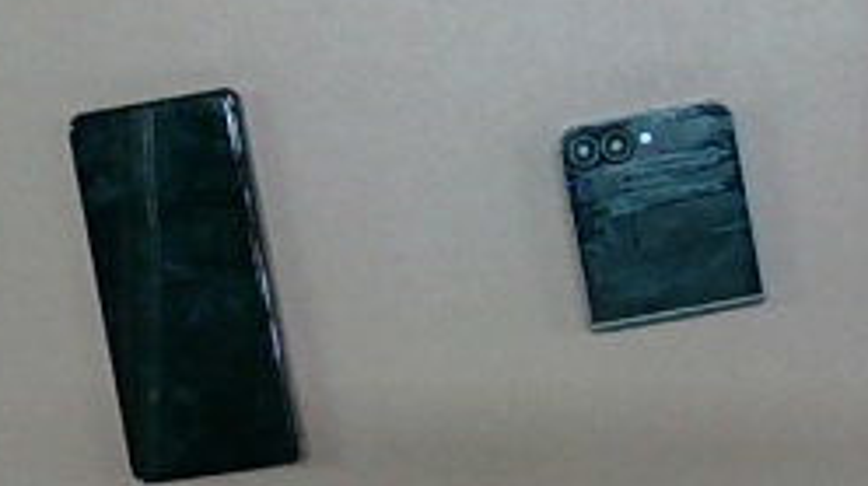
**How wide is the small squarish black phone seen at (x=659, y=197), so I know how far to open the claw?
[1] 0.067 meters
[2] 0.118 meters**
1

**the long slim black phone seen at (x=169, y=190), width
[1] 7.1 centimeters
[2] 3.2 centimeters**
1

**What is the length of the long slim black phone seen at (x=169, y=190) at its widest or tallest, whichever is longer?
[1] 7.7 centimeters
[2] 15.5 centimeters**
2

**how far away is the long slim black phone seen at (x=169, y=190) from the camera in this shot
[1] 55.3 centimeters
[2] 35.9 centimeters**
1

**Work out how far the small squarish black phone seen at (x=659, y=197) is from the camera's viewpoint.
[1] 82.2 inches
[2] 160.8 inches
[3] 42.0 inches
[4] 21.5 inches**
4

